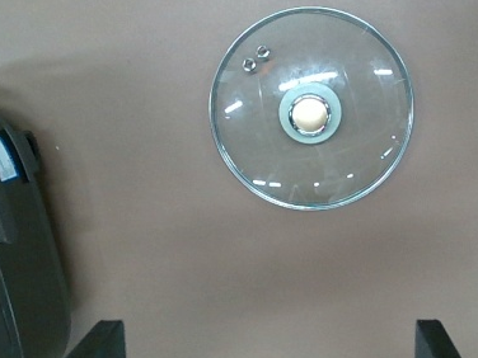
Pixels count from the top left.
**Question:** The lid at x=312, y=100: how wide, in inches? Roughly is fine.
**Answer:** 9 in

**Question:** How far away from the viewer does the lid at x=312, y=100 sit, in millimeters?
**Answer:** 561 mm

